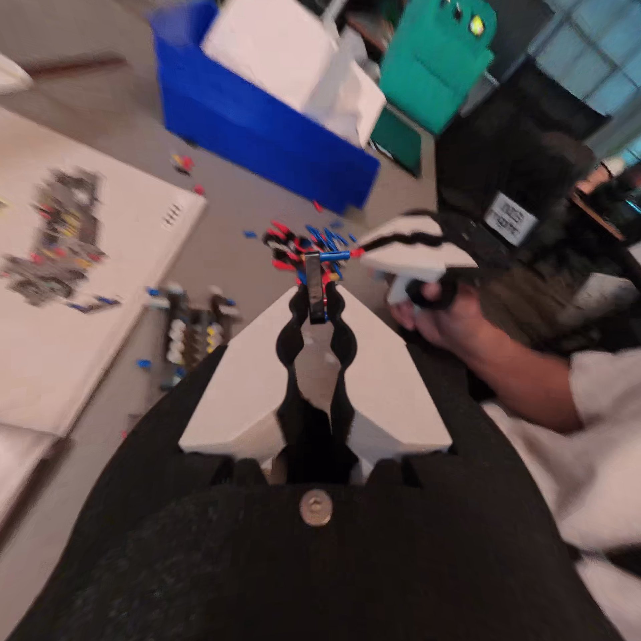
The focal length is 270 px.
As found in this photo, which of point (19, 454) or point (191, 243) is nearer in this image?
point (19, 454)

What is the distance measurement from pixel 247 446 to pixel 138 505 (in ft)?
0.074

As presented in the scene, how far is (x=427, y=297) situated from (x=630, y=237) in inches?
25.34

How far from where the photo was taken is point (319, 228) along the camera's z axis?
39.5 centimetres

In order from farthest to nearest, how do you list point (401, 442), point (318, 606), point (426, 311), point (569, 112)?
point (569, 112), point (426, 311), point (401, 442), point (318, 606)

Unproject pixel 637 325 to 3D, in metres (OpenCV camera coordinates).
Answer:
(1.496, 0.023, 1.268)

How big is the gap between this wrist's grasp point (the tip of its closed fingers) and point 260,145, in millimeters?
307

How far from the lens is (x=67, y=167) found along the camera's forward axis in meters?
0.255

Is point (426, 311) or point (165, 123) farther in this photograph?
point (165, 123)

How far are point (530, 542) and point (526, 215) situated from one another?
258 millimetres

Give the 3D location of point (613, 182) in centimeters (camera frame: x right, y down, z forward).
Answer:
(271.0, -127.4, 248.7)

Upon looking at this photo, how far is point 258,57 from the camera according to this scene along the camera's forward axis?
0.386 meters

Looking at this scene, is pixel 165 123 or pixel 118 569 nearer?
pixel 118 569

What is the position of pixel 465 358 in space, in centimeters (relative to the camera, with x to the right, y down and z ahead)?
(17.3, 4.5, 32.2)

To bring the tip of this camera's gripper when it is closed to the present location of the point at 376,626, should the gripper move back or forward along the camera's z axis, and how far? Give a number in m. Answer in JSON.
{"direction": "back", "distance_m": 0.115}

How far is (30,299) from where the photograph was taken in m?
0.188

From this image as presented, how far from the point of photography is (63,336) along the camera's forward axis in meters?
0.186

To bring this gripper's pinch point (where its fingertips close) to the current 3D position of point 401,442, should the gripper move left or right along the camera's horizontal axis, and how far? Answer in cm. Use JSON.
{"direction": "right", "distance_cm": 1.9}

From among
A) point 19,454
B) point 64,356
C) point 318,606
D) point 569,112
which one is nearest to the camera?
point 318,606

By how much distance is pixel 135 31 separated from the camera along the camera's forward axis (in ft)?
1.446

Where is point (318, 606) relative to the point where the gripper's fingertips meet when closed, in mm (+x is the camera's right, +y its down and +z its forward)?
(0, 56, -114)

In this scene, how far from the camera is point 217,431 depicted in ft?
0.220

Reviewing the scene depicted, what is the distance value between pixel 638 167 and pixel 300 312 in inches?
199.35

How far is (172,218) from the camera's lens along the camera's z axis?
28.0cm

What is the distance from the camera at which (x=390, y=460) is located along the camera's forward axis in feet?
0.198

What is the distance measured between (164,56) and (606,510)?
587 millimetres

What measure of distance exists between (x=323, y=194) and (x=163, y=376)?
1.099ft
